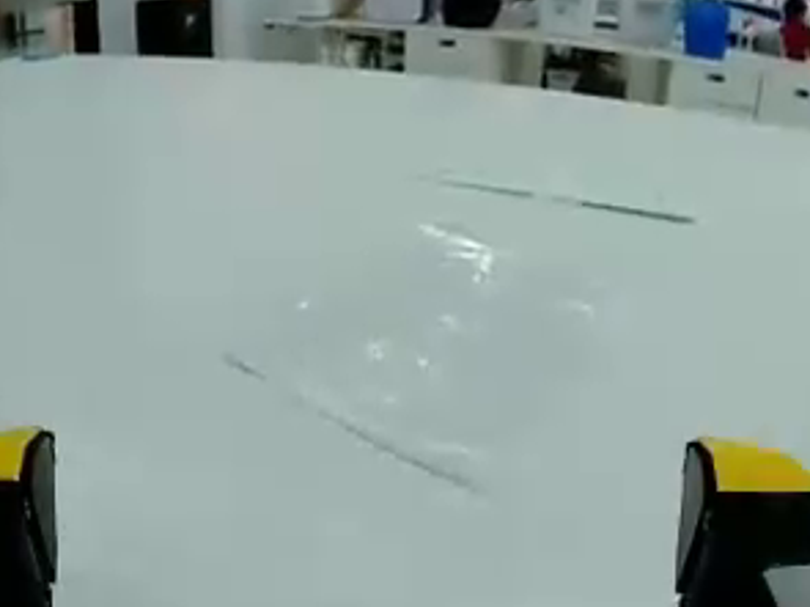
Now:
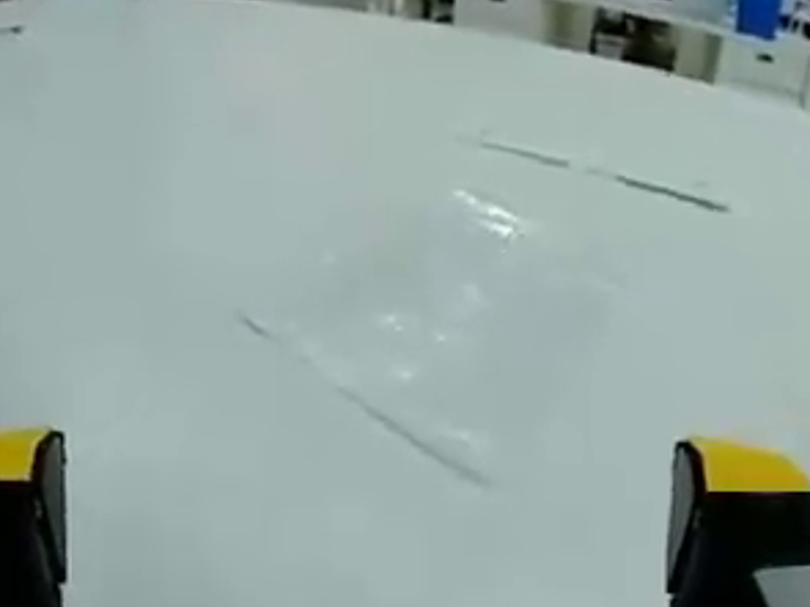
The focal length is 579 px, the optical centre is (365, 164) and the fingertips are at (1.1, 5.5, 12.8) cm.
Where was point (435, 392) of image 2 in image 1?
[422, 411]
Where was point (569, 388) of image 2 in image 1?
[556, 401]
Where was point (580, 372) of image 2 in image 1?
[565, 385]
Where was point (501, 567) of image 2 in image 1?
[508, 570]
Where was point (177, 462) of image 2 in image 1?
[167, 491]
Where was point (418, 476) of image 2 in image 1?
[415, 491]
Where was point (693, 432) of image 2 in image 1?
[702, 434]
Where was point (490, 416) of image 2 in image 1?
[480, 430]
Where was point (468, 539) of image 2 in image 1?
[471, 546]
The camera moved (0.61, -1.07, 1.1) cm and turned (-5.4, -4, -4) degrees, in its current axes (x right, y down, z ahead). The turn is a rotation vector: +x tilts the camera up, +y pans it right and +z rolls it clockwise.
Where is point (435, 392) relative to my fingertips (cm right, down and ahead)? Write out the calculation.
In image 1: (422, 411)
Lens distortion: too large to triangulate
Depth ≈ 27.4 cm
Right of the camera ≈ 3.5 cm
Down from the camera ≈ 11.5 cm
From the fingertips = (right, down, depth) − fingertips = (3.5, 11.5, 27.4) − (1.1, 5.5, 12.8) = (2.4, 6.0, 14.6) cm
Between the fingers? no
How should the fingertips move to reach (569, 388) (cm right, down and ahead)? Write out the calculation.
In image 1: (556, 401)
Lens distortion: too large to triangulate
Depth ≈ 27.6 cm
Right of the camera ≈ 10.8 cm
Down from the camera ≈ 11.8 cm
From the fingertips = (right, down, depth) − fingertips = (10.8, 11.8, 27.6) − (1.1, 5.5, 12.8) = (9.7, 6.3, 14.8) cm
Between the fingers? no
